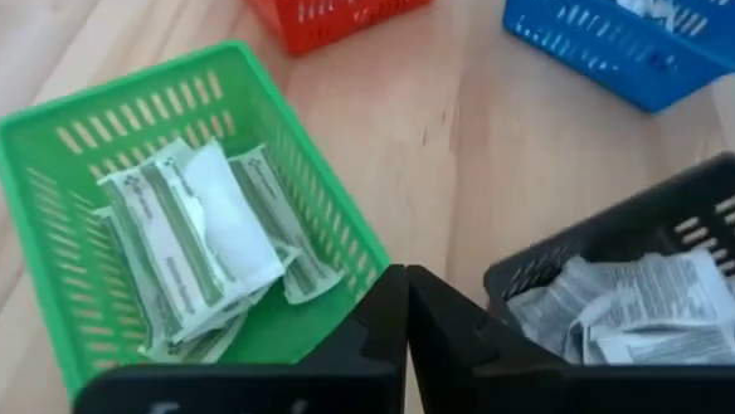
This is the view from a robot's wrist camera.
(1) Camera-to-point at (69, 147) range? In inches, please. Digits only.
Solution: 7.4
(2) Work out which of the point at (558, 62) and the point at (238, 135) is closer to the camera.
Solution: point at (238, 135)
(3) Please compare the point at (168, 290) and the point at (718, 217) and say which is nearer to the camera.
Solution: point at (168, 290)
